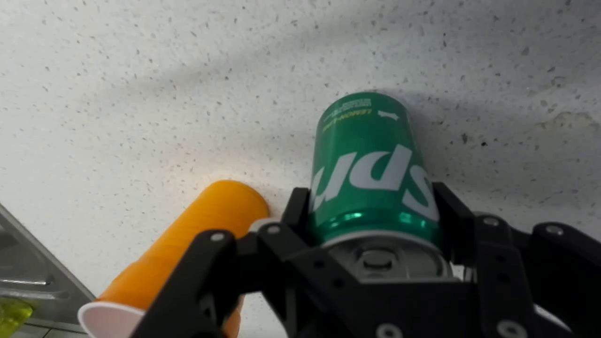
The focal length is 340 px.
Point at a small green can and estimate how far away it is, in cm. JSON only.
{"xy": [371, 150], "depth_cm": 15.0}
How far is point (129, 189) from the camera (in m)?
0.293
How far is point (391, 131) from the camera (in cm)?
16.1
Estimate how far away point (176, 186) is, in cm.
27.6
